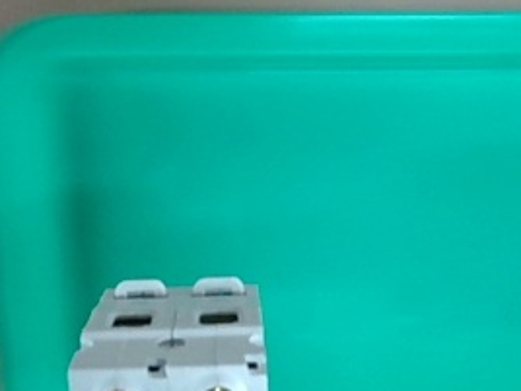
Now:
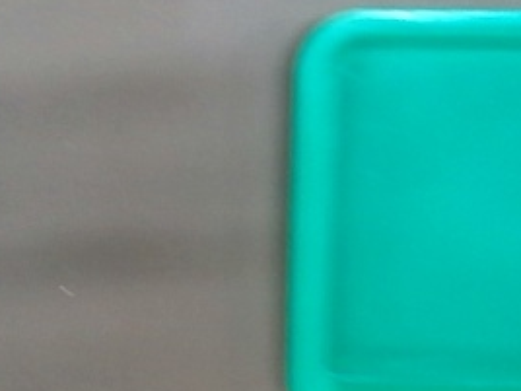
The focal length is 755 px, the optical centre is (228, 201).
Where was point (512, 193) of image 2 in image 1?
[331, 275]
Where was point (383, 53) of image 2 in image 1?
[122, 77]
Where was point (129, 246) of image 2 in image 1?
out of view
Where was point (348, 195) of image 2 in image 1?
[93, 286]
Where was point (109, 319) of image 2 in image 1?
out of view
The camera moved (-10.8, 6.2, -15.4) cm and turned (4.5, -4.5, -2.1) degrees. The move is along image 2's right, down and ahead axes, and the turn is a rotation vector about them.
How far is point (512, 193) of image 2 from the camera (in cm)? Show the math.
Same point in image 1: (331, 275)
Lens distortion: small
Without the rotation = (331, 275) rotated by (-4.5, 4.5, 2.1) degrees = (390, 342)
Shift in y = 342 - 193 = 149 px
Pixels from centre = 342 - 201 = 141 px
Depth = (focal length * move down - pixels from centre * move ahead) / shift = (755 * 6.2 - 141 * (-15.4)) / 149 = (4681 - (-2171.4)) / 149 = 6852.4 / 149 = 46.0 cm
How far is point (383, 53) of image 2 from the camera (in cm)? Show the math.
Same point in image 1: (122, 77)
Lens distortion: small
Without the rotation = (122, 77) rotated by (-4.5, 4.5, 2.1) degrees = (186, 135)
Shift in x = 186 - 383 = -197 px
Pixels from centre = 186 - 228 = -42 px
Depth = (focal length * move right - pixels from centre * move ahead) / shift = (755 * (-10.8) - (-42) * (-15.4)) / (-197) = (-8154 - 646.8) / (-197) = -8800.8 / (-197) = 44.7 cm
